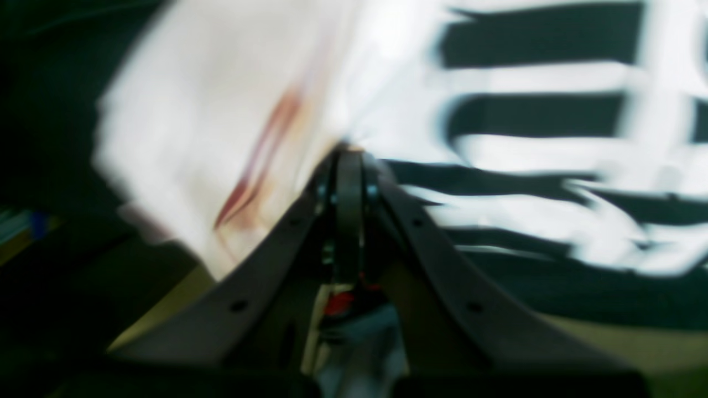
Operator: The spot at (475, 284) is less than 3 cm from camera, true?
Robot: No.
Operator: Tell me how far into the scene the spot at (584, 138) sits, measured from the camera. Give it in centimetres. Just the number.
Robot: 12.8
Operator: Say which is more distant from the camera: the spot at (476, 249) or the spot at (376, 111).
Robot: spot at (476, 249)
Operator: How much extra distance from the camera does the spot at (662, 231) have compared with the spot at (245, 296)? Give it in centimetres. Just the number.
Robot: 7.7
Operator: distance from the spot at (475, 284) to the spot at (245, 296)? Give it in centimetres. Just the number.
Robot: 4.7
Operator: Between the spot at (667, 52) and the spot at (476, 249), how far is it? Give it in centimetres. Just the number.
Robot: 11.0
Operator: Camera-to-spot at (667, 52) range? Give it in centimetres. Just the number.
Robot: 10.7
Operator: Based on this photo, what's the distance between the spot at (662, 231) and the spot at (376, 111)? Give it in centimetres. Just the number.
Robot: 14.2
